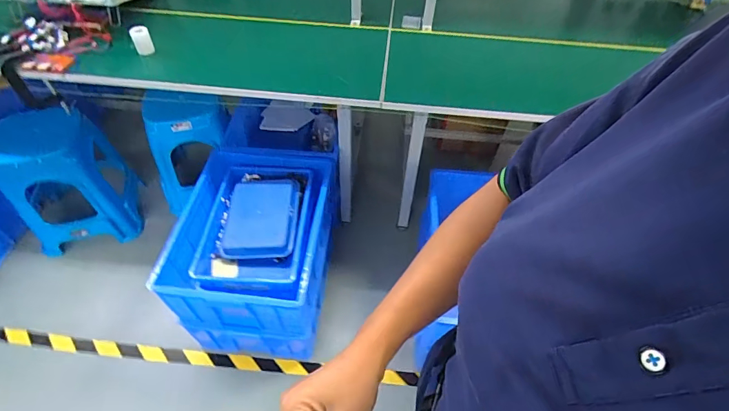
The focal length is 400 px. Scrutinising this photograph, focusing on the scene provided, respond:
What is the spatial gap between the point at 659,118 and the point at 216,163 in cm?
122.9

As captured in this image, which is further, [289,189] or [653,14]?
[653,14]

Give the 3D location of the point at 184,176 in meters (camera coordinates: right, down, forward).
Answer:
(-0.976, -0.155, 2.149)

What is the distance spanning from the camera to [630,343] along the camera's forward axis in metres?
0.175

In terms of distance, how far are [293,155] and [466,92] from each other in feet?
2.062

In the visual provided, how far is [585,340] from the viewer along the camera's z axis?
0.625 feet

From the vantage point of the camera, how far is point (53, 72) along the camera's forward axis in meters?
1.097

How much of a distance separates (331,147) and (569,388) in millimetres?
1431

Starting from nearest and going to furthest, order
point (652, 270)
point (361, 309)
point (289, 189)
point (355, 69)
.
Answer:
point (652, 270)
point (289, 189)
point (355, 69)
point (361, 309)

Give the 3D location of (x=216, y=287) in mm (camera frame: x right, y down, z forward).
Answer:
(-404, 225, 1085)

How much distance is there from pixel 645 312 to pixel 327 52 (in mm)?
1310

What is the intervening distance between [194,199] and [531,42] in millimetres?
1183

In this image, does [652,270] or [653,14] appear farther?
[653,14]

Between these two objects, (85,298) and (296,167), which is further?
(85,298)

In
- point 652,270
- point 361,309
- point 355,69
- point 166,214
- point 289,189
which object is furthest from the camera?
point 166,214

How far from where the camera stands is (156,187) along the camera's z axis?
1835 mm

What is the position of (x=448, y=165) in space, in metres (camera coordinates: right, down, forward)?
(0.398, -0.189, 1.888)

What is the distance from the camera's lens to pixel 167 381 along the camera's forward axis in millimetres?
1297

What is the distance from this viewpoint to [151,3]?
1.284m

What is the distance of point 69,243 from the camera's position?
5.283 feet

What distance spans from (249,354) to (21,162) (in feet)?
3.093

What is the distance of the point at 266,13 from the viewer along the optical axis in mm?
1594

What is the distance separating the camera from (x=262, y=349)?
1344 millimetres
